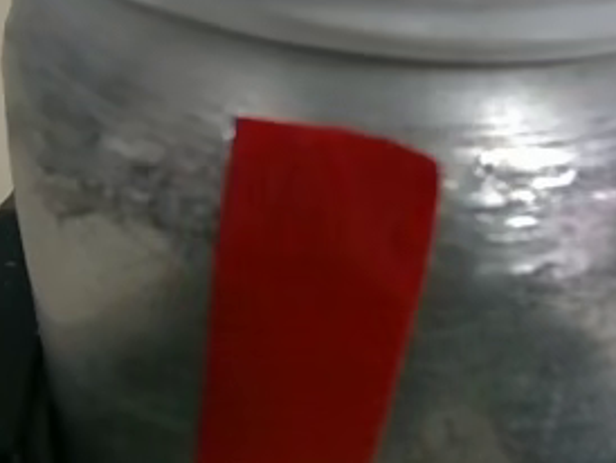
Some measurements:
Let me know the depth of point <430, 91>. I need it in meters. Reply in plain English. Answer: From the viewpoint of this photo, point <430, 91> is 0.053 meters away.
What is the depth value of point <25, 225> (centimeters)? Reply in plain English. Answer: The distance from the camera to point <25, 225> is 5.9 centimeters.
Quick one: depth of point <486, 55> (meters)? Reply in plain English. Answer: From where the picture was taken, point <486, 55> is about 0.053 meters away.
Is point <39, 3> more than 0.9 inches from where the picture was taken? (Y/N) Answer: Y
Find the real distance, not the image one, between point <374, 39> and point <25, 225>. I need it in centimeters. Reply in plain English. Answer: The actual distance between point <374, 39> and point <25, 225> is close to 2.7 centimeters.
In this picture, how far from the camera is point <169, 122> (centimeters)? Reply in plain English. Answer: The depth of point <169, 122> is 5.3 centimeters.
